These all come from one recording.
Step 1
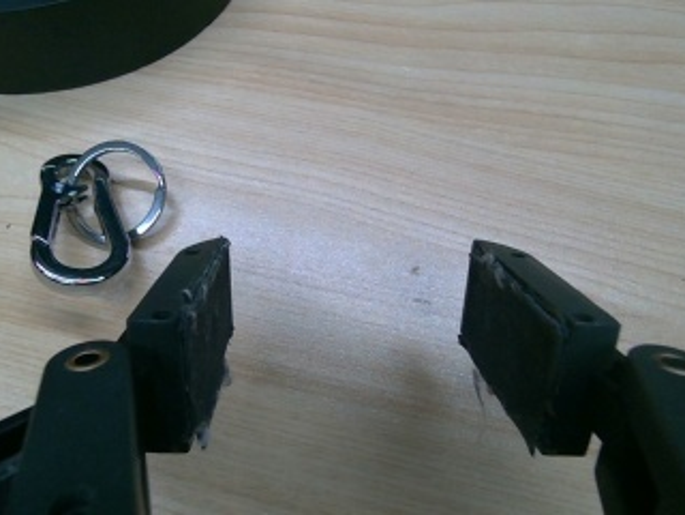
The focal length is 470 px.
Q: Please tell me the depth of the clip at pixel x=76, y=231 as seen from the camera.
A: 5.0 in
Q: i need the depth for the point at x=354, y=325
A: 4.9 in
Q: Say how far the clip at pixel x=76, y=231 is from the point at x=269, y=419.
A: 3.0 in
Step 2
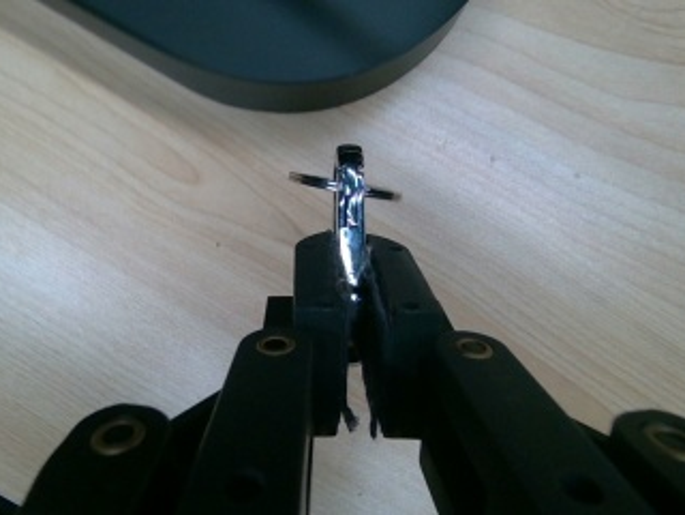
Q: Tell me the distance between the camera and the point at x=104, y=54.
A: 6.5 in
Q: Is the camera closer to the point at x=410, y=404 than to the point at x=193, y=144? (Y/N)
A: Y
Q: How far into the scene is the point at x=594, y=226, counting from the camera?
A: 7.1 in
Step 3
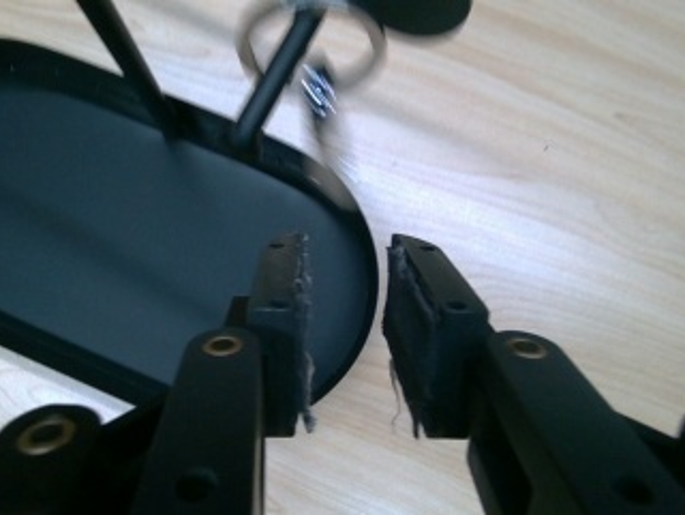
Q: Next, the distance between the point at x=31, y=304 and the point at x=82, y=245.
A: 1.7 in
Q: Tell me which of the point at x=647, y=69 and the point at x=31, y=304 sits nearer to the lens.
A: the point at x=31, y=304
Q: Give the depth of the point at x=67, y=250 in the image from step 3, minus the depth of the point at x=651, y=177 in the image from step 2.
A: 2.9 in
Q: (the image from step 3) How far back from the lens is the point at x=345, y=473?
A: 10.0 in
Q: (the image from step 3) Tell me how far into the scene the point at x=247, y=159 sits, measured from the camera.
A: 10.7 in
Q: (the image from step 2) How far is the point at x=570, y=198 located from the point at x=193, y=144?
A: 5.6 in
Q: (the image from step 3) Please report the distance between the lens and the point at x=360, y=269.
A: 10.6 in
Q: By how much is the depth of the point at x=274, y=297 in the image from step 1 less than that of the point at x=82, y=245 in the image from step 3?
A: 5.3 in
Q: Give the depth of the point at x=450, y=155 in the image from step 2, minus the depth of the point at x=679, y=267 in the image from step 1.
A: 1.4 in
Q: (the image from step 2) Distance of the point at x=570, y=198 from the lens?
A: 7.1 in
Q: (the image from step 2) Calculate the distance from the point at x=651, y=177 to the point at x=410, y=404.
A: 6.1 in
